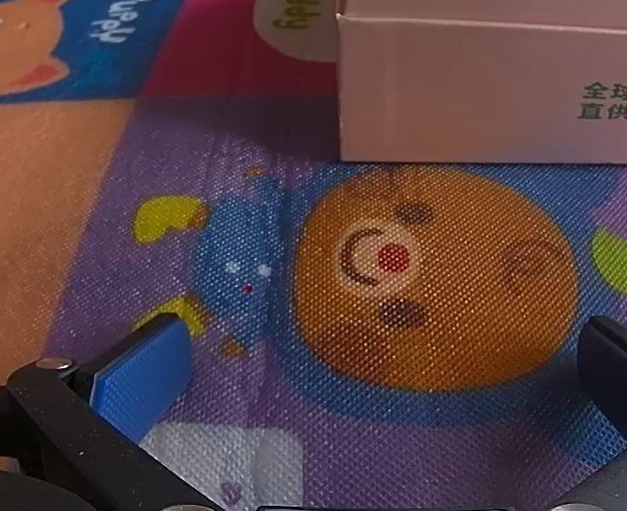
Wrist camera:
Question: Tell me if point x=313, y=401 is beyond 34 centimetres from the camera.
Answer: No

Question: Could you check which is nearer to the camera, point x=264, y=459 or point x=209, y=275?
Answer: Point x=264, y=459

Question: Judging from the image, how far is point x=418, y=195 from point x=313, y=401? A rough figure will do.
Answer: Roughly 8 centimetres

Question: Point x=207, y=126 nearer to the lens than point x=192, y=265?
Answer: No

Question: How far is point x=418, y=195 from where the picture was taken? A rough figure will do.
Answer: Roughly 20 centimetres

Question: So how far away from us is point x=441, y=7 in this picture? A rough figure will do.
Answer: Roughly 17 centimetres

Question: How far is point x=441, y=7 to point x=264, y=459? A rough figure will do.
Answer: Roughly 13 centimetres

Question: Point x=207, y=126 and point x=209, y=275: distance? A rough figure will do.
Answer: Roughly 7 centimetres

